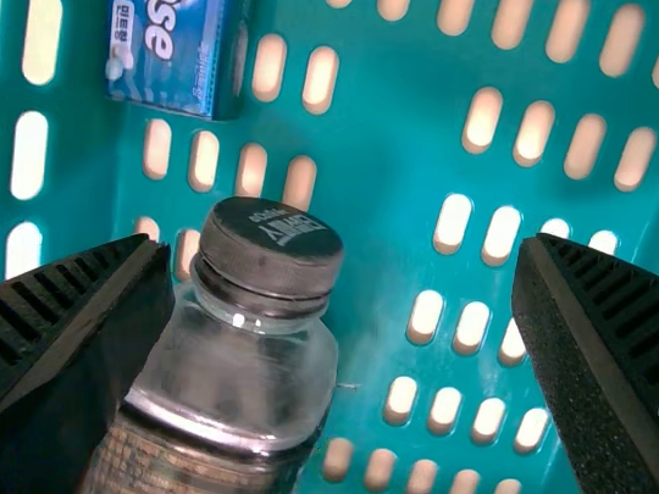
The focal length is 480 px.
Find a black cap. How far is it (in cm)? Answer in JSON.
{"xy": [262, 244], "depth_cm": 12.2}
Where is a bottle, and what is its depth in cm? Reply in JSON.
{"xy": [220, 421], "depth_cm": 11.4}
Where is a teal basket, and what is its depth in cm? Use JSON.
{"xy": [602, 115], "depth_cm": 15.8}
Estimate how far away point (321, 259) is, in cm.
12.8
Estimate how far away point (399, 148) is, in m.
0.164
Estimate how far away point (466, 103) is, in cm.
16.0
